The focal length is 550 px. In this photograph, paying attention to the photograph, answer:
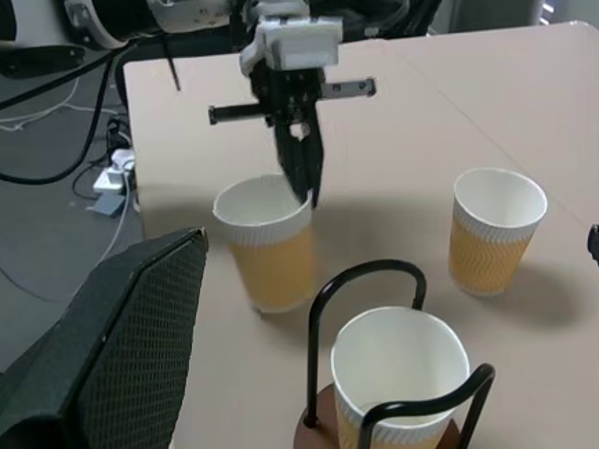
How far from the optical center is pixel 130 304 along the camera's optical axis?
0.073 metres

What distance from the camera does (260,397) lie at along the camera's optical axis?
367mm

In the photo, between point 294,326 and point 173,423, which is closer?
point 173,423

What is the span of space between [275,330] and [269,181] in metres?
0.109

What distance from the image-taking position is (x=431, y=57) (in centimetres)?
77.8

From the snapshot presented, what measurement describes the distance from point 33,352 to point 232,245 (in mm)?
321

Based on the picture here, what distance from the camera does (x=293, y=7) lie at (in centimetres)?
37.1

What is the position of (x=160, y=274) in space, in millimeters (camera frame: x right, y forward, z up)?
(-20, 83, -7)

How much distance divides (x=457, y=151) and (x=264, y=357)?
0.330m

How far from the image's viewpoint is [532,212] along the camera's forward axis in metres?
0.392

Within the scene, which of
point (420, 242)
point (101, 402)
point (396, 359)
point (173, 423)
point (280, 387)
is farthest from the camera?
point (420, 242)

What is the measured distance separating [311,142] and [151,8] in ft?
0.535

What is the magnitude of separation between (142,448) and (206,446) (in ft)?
0.952

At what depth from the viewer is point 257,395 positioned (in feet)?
1.209

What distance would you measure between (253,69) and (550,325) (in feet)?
0.953

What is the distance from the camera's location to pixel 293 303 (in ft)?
1.373

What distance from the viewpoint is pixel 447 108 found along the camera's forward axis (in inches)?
26.11

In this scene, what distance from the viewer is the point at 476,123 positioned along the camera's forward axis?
63.7 cm

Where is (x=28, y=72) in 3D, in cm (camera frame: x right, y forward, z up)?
(-20.7, 42.4, 11.7)

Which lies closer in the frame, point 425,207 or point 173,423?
point 173,423

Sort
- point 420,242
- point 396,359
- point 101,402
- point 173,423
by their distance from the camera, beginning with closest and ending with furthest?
point 101,402 → point 173,423 → point 396,359 → point 420,242

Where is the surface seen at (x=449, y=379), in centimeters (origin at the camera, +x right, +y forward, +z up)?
(7.7, 28.0, -7.9)

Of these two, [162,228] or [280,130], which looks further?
[162,228]
